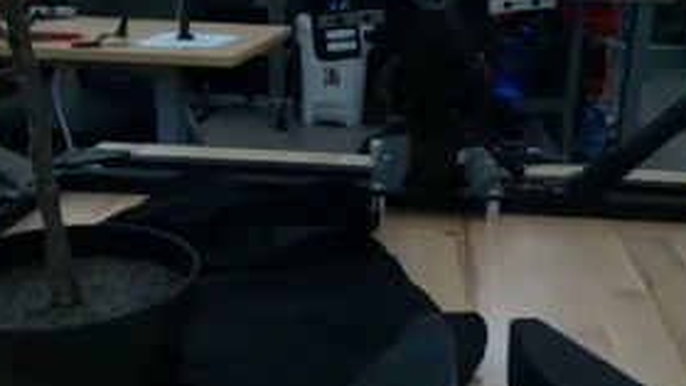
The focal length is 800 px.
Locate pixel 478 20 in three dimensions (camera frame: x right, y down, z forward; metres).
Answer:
(0.100, -0.127, 0.587)

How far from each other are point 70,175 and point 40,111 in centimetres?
50.6

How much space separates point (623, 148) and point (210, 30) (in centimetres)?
235.1

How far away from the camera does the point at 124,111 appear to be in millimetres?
2906

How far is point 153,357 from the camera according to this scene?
0.371 m

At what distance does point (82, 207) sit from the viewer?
0.782 m

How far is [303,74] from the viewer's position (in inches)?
223.35

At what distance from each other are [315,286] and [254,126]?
4.779 m

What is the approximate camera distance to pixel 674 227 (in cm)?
75.2

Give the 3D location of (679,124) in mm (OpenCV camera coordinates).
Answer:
(327, -67, 749)

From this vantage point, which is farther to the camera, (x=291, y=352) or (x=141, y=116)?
(x=141, y=116)

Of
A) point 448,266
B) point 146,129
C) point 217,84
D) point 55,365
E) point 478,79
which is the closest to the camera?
point 55,365

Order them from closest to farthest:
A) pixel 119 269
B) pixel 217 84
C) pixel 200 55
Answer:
pixel 119 269, pixel 200 55, pixel 217 84

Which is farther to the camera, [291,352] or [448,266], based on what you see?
[448,266]

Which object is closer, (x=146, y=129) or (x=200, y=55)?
(x=200, y=55)

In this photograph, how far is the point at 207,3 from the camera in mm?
5785

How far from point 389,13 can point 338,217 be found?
18.5 centimetres

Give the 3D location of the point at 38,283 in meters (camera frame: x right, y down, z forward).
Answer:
(-0.148, 0.045, 0.399)

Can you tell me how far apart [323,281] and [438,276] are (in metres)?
0.097

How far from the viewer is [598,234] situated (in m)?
0.726

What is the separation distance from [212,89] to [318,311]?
218.82 inches

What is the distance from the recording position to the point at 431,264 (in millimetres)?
657

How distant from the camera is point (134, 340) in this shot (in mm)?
353
